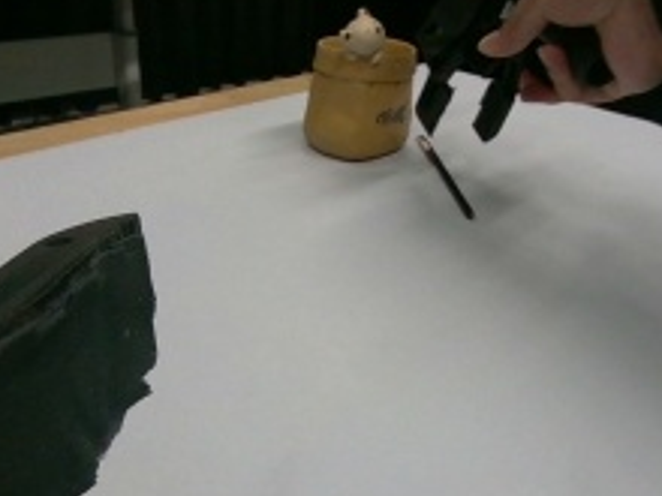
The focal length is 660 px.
Input: Need depth of the little tan pot seen at (356, 97) from the camera. Tell me briefly.
Output: Around 46.2 cm.
Input: Compare the depth of the point at (531, 100) and the point at (106, 428). Which is farther? Tell me briefly.
Output: The point at (531, 100) is further.
Input: How far is the point at (392, 485) from where the picture was taken? Tell me briefly.
Output: Maybe 22.6 cm.
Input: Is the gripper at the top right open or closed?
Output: It's open, with a gap between its two dark fingers.
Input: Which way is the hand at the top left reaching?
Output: The hand is at the top right, not the top left.
Input: Could you work out the distance between the little tan pot seen at (356, 97) and the point at (106, 428)? Tell me briefly.
Output: It's about 40.2 cm.
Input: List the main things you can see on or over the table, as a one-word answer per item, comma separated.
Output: pot, stick, gripper, hand
